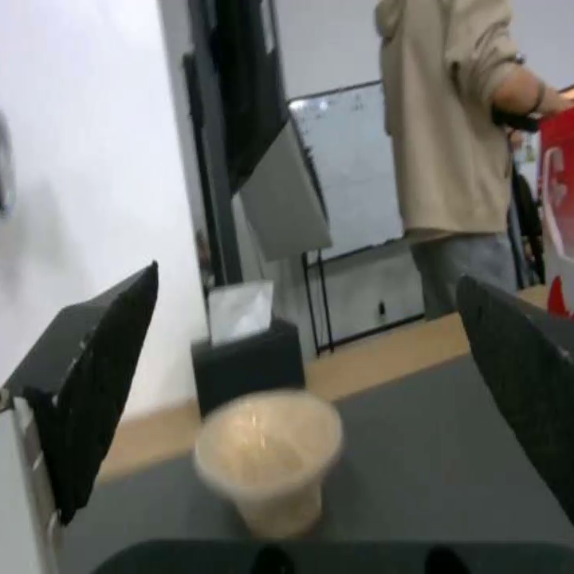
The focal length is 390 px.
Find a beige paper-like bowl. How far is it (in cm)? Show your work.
Pixel: (267, 454)
Endpoints: (243, 519), (287, 389)
Apparent span = √((287 - 243)² + (519 - 389)²) = 137 px
True span ≈ 15.5 cm
Depth = focal length × true span / apparent span = 390 × 15.5 / 137 = 44.1 cm
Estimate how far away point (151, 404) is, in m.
0.822
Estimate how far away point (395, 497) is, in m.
0.390
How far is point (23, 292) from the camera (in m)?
0.773
